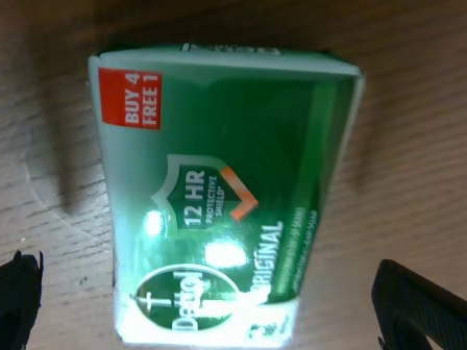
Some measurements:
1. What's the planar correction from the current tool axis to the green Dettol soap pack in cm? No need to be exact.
Move the gripper 0 centimetres to the right and 5 centimetres up.
